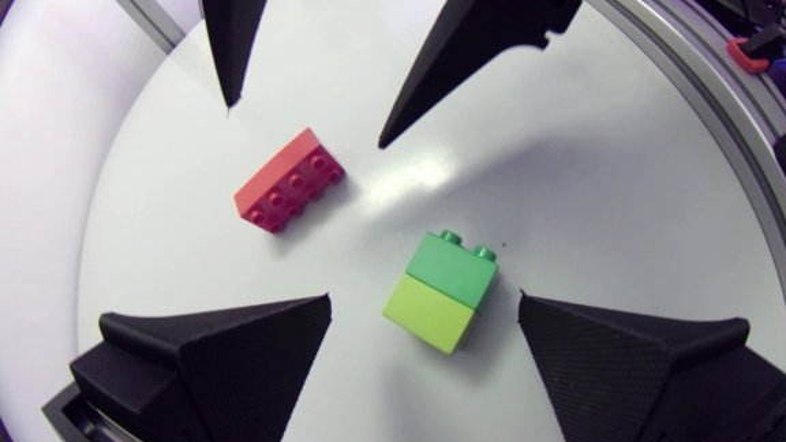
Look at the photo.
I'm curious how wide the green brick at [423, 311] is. 1.8 cm
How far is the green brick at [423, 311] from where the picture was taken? 11.2 cm
